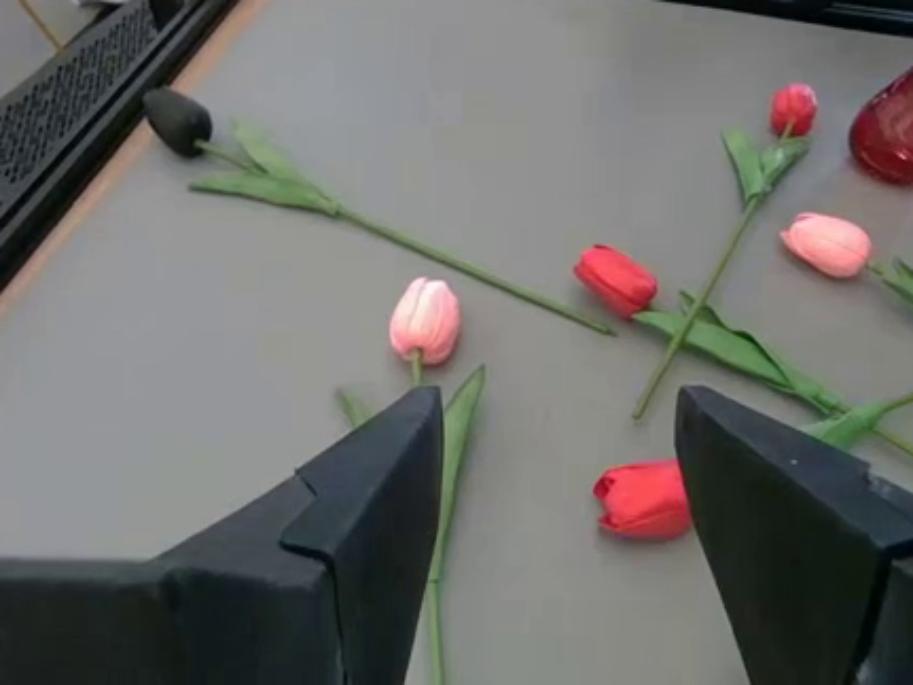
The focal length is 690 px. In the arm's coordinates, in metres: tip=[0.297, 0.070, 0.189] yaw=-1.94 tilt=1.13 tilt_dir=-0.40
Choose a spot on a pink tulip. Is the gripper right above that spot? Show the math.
Pink tulip: pixel (426, 319)
Where the gripper would land: below the image
Gap right in the image ≈ -0.038 m
Gap up in the image ≈ 0.173 m
Image right, in the arm's axes = (cos(yaw), sin(yaw)) = (cos(-1.94), sin(-1.94)) = (-0.361, -0.933)
Image up, in the arm's axes = (-sin(yaw), cos(yaw)) = (0.933, -0.361)
Move = gap right × image right + gap up × image up = -0.038 × (-0.361, -0.933) + 0.173 × (0.933, -0.361) = (0.175, -0.027) m
Target = tip + move = (0.297, 0.070) + (0.175, -0.027) = (0.472, 0.043) m
Distance to move = √(0.175² + (-0.027)²) = 0.177 m
Lined up (within 0.02 m)? 0.177 ≥ 0.02, so no
